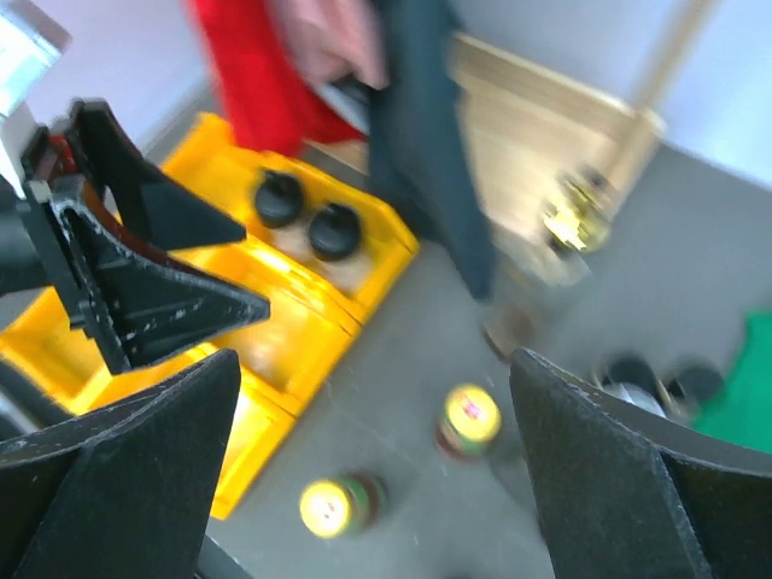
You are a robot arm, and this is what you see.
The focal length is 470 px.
(1) 20 cm forward along the gripper axis — would that still leave it short of the red garment at [274, 111]?
Solution: yes
(2) The red garment at [274, 111] left of the gripper?
Solution: yes
